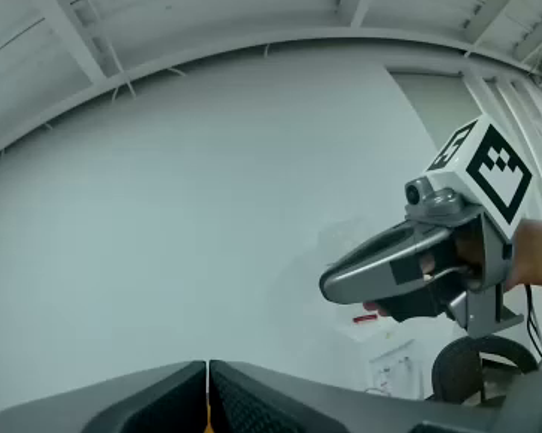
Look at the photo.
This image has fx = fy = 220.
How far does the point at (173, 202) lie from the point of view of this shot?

1343 mm.

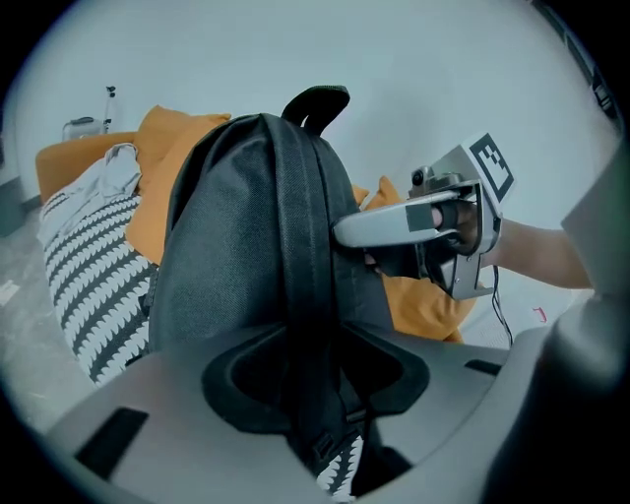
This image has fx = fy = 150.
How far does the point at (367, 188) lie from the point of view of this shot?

471 mm.

